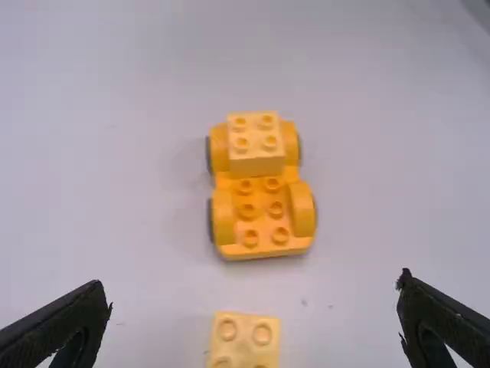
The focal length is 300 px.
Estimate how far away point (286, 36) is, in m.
0.30
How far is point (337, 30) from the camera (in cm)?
30.4
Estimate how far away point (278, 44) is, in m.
0.29
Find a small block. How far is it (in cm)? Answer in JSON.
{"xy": [245, 341], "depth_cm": 13.2}
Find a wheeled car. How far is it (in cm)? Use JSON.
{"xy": [260, 185], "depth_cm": 17.8}
